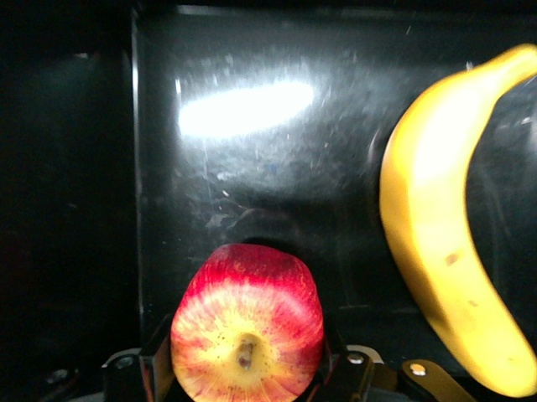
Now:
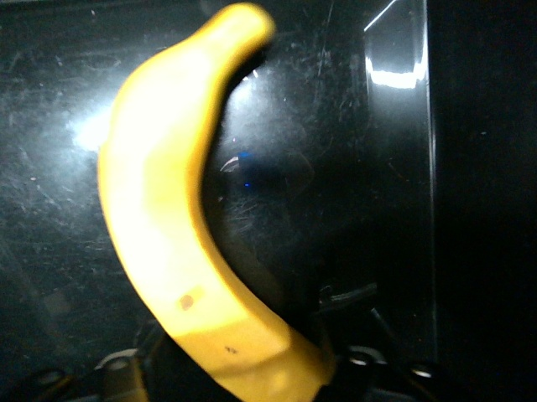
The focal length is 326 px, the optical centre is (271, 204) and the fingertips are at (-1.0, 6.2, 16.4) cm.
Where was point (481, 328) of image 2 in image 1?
out of view
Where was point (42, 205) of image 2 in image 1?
[326, 166]
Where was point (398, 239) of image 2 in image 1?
out of view
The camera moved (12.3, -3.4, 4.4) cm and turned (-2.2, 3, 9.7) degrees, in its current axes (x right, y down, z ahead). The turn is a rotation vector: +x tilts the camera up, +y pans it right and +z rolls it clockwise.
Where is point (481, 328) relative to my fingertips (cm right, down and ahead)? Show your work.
Same point in image 1: out of view, so can't triangulate
Estimated depth ≈ 14.6 cm
Right of the camera = (x - centre x) × depth / focal length = (481 - 271) × 14.6 / 326 = 9.4 cm
Down from the camera = (y - centre y) × depth / focal length = (328 - 204) × 14.6 / 326 = 5.6 cm
Offset = (right, down, depth) - fingertips = (9.4, 5.6, 14.6) - (-1.0, 6.2, 16.4) = (10.4, -0.6, -1.8) cm
Would the fingertips close on that exact spot? no
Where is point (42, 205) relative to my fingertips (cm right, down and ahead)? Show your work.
Same point in image 1: (326, 166)
Lens distortion: small
Without the rotation = (326, 166) rotated by (2.2, -3, -9.7) degrees = (301, 146)
Disparity in x = 301 - 42 = 259 px
Pixels from centre = 301 - 271 = 30 px
Depth = (focal length × move right - pixels from centre × move ahead) / disparity = (326 × 12.3 - 30 × 4.4) / 259 = (4009.8 - 132) / 259 = 3877.8 / 259 = 15.0 cm
Right of the camera = (x - centre x) × depth / focal length = (42 - 271) × 15.0 / 326 = -10.5 cm
Down from the camera = (y - centre y) × depth / focal length = (205 - 204) × 15.0 / 326 = 0.0 cm
Offset = (right, down, depth) - fingertips = (-10.5, 0.0, 15.0) - (-1.0, 6.2, 16.4) = (-9.5, -6.2, -1.4) cm
Would the fingertips close on that exact spot? no
